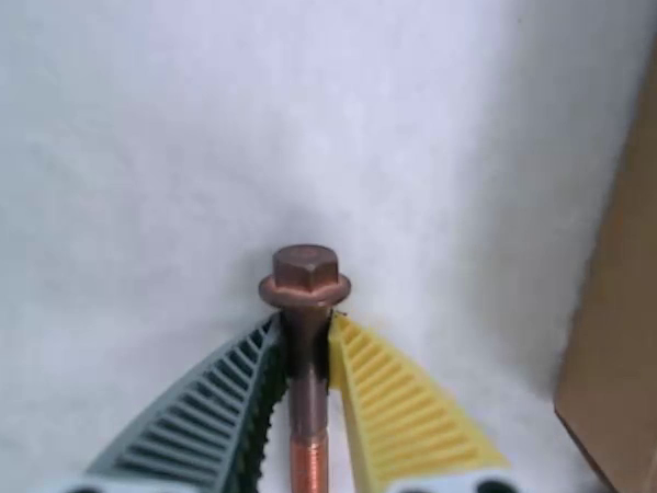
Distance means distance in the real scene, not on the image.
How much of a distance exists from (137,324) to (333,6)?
0.311 feet

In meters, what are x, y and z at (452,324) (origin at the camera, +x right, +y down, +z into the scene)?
(0.034, 0.021, 0.135)

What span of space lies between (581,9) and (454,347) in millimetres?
90

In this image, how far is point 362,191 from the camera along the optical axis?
0.126 m

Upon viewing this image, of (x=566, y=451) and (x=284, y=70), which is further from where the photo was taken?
(x=566, y=451)

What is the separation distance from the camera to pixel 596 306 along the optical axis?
129mm

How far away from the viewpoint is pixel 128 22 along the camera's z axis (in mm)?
116

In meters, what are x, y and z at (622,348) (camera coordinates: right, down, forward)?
(0.069, 0.024, 0.117)

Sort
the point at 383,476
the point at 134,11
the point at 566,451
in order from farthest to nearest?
1. the point at 566,451
2. the point at 134,11
3. the point at 383,476

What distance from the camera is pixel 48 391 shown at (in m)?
0.136

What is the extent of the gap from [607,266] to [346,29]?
88 millimetres

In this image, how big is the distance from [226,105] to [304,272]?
0.149 feet

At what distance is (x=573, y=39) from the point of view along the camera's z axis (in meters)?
0.120

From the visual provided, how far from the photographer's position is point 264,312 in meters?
0.134

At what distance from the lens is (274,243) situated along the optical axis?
12.9cm

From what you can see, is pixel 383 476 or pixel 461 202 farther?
pixel 461 202

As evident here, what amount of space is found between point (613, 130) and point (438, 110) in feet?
0.146

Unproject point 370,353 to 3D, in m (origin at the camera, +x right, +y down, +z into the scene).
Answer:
(0.009, 0.023, 0.108)

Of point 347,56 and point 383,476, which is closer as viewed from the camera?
point 383,476

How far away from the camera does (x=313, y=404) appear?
0.126 m

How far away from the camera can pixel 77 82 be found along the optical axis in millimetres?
119

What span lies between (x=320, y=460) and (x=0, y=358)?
0.298ft

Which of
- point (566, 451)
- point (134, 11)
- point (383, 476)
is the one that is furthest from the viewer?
point (566, 451)
